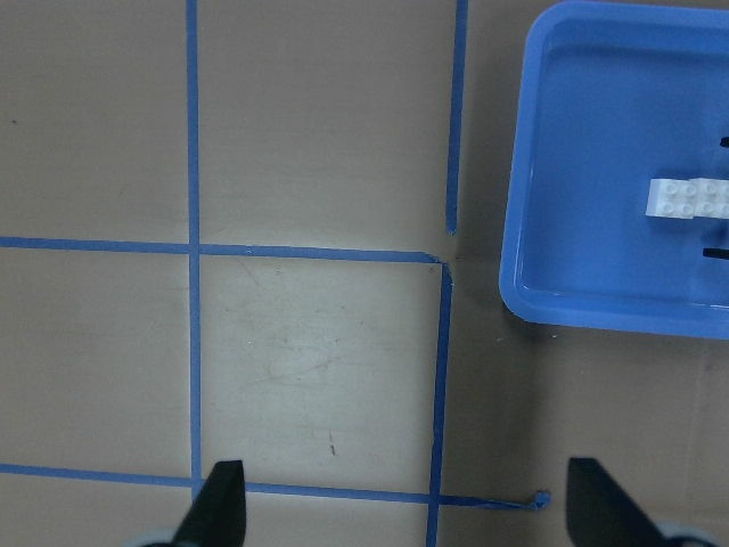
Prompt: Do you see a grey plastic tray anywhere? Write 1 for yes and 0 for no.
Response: 0

Prompt: Point to the tray, then give the depth in cm. Not visible? Then just say "NOT_FOUND".
Response: 594,171, 47.2 centimeters

Prompt: Locate any blocks and estimate the distance from the camera (cm). Not visible? Then just say "NOT_FOUND".
Response: 689,198, 45.1 centimeters

